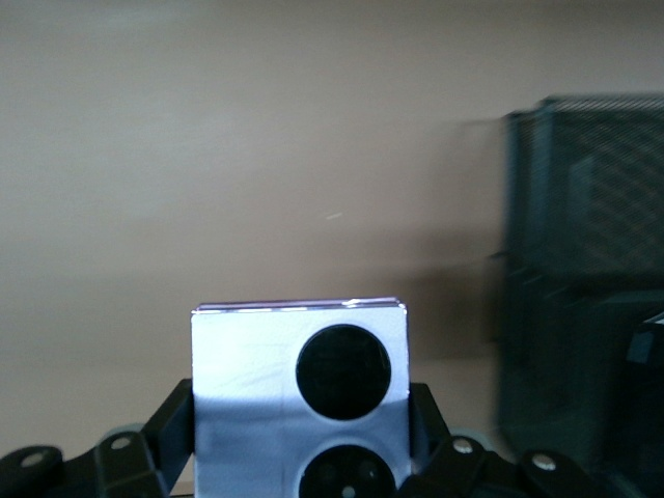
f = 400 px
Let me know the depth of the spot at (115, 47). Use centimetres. It's about 36.5cm away.
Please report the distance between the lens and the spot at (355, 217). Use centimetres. The spot at (355, 217) sits about 39.0cm away.
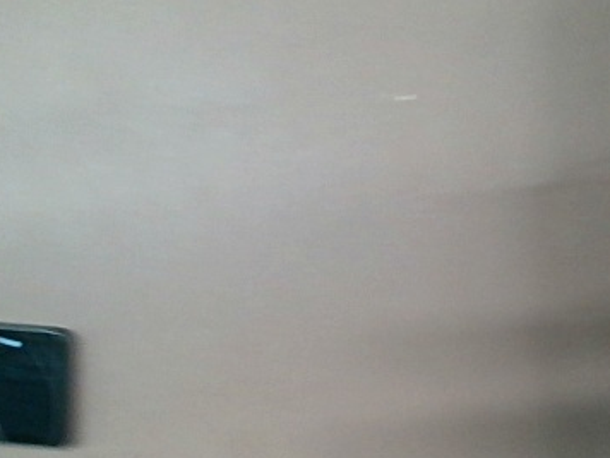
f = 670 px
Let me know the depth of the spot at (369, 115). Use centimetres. It's about 43.6cm away.
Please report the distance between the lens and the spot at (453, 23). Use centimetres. The spot at (453, 23) sits about 42.8cm away.
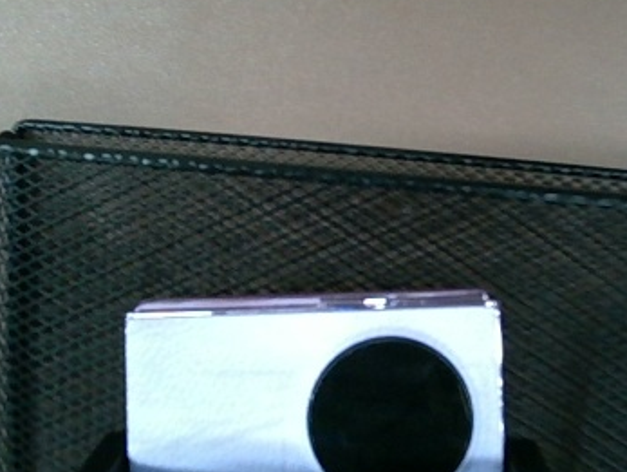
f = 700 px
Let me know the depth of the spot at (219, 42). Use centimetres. It's about 21.4cm away.
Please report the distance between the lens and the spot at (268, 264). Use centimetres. The spot at (268, 264) sits about 22.4cm away.
